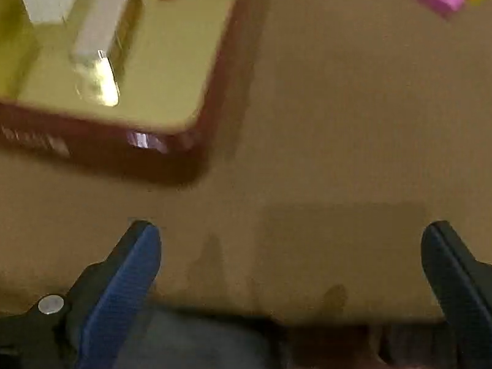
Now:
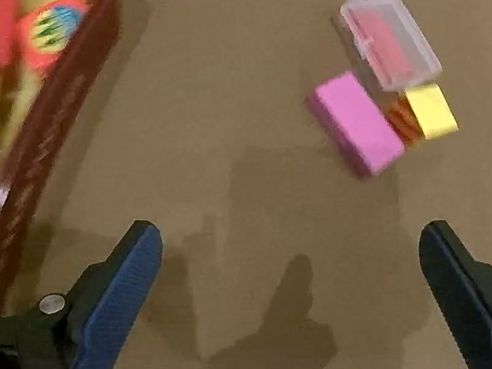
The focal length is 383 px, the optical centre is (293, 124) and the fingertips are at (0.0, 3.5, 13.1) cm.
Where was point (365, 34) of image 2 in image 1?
out of view
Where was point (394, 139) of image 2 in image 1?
out of view
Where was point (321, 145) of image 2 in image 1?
[414, 5]
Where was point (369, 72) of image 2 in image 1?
out of view
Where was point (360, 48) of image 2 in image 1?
out of view
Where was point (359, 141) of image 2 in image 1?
out of view
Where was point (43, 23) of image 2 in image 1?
out of view
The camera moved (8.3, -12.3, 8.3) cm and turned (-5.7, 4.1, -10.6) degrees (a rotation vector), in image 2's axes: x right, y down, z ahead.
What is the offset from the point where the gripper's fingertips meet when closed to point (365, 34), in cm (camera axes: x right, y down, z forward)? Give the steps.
Match in image 1: out of view, so can't triangulate
Estimated depth ≈ 22.5 cm
Right of the camera ≈ 4.4 cm
Down from the camera ≈ -5.5 cm
From the fingertips = (right, down, depth) − fingertips = (4.4, -5.5, 22.5) − (0.0, 3.5, 13.1) = (4.4, -9.0, 9.4) cm
Between the fingers? no
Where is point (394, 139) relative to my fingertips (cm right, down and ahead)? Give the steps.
Match in image 1: out of view, so can't triangulate
Estimated depth ≈ 20.2 cm
Right of the camera ≈ 5.5 cm
Down from the camera ≈ 0.8 cm
From the fingertips = (right, down, depth) − fingertips = (5.5, 0.8, 20.2) − (0.0, 3.5, 13.1) = (5.5, -2.7, 7.1) cm
Between the fingers? no
